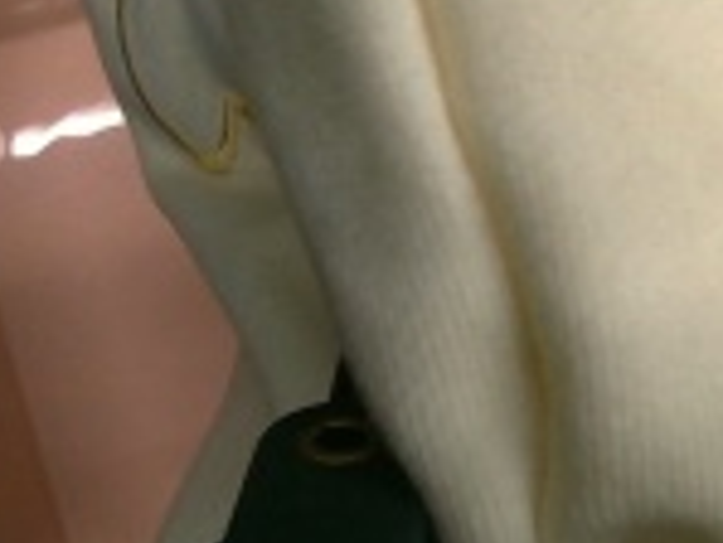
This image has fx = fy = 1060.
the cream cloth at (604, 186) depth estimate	2.6 inches
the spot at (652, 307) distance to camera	2.6 inches
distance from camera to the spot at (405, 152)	2.7 inches
